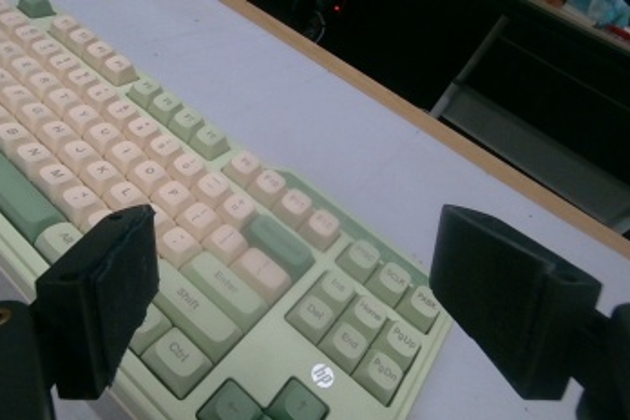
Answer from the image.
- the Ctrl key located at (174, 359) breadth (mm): 21
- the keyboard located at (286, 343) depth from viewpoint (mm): 174
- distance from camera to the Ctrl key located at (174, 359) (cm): 15.0
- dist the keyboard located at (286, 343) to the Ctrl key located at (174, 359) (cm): 5.0
